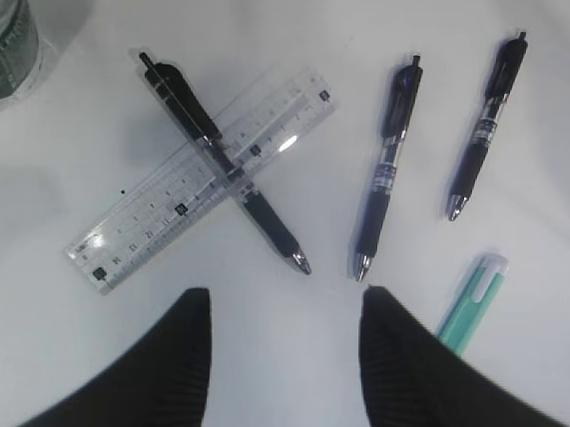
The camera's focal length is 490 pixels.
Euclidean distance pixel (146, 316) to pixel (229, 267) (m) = 0.05
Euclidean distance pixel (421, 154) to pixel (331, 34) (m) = 0.09
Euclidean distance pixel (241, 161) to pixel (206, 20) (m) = 0.08
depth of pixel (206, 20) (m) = 0.27
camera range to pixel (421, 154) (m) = 0.31
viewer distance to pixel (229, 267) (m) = 0.27
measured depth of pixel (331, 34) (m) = 0.30
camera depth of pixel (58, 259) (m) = 0.24
